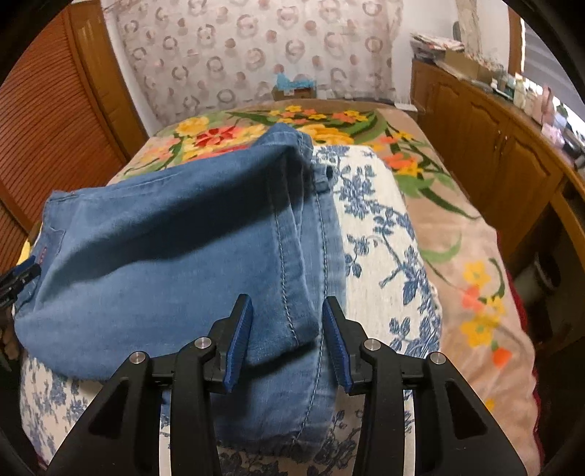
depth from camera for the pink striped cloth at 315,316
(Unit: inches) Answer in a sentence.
The camera can't see the pink striped cloth from here.
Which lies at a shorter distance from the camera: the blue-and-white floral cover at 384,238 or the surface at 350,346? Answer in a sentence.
The surface at 350,346 is nearer the lens.
